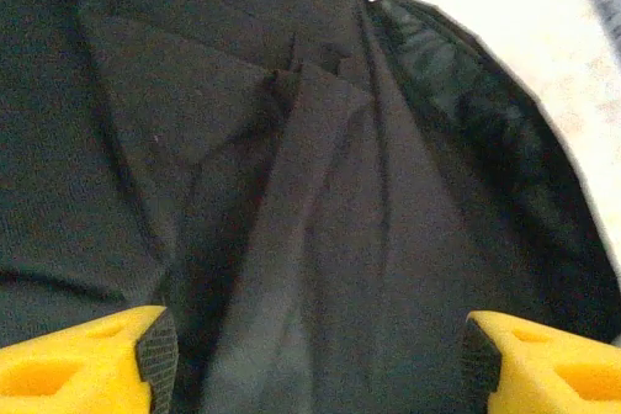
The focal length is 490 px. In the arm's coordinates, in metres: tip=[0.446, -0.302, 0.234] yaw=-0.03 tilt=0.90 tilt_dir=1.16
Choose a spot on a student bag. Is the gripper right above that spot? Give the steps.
Student bag: pixel (237, 153)
Where the gripper would land: (208, 334)
Error right in the picture ≈ 0.006 m
Error up in the picture ≈ 0.070 m
Picture right, in the arm's axes = (cos(yaw), sin(yaw)) = (cos(-0.03), sin(-0.03)) = (1.000, -0.030)
Picture up, in the arm's axes = (-sin(yaw), cos(yaw)) = (0.030, 1.000)
Move = error right × picture right + error up × picture up = 0.006 × (1.000, -0.030) + 0.070 × (0.030, 1.000) = (0.008, 0.070) m
Goal = tip + move = (0.446, -0.302) + (0.008, 0.070) = (0.454, -0.232) m
Length of the move = √(0.008² + 0.070²) = 0.070 m
Lined up (within 0.02 m)? 0.070 ≥ 0.02, so no
